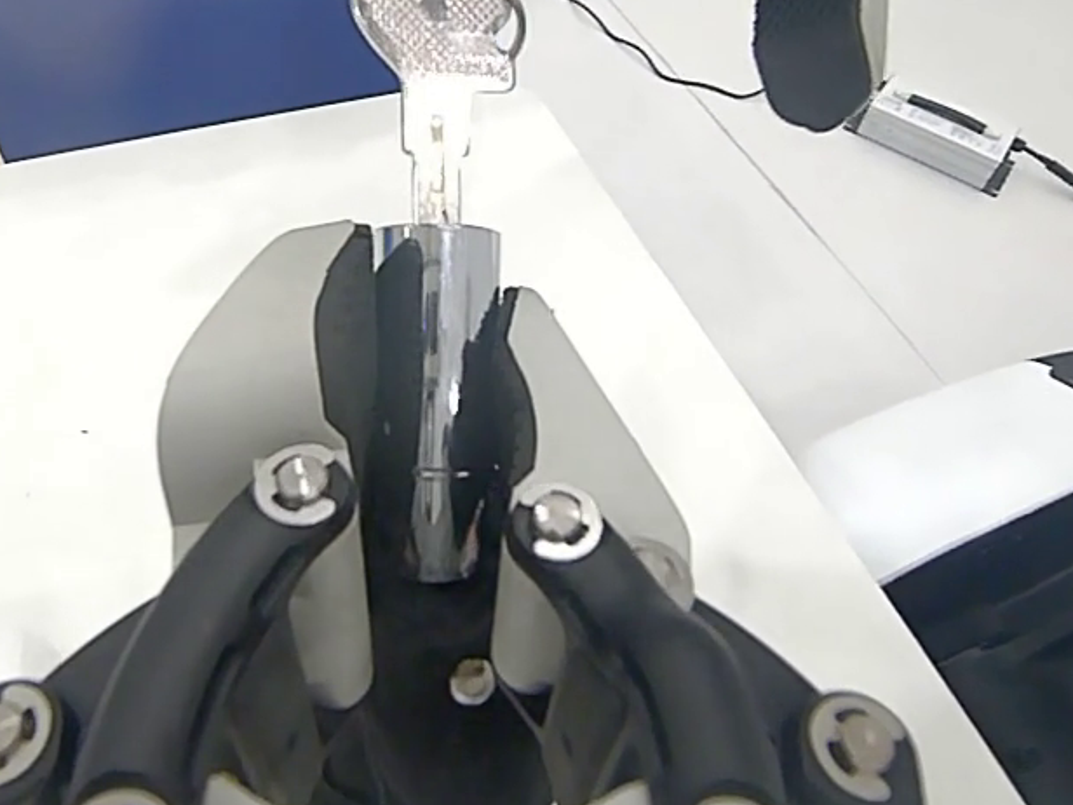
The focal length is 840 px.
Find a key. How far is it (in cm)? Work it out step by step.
Location: (436, 20)
Edges: (389, 66), (525, 27)
Size in pixels = √((525 − 389)² + (66 − 27)²) = 141 px
Physical size ≈ 2.4 cm
Distance from the camera = focal length × physical size ÷ size in pixels = 840 × 2.4 ÷ 141 = 14.3 cm
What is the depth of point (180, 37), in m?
0.607
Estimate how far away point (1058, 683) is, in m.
0.635
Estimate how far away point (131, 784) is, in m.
0.062
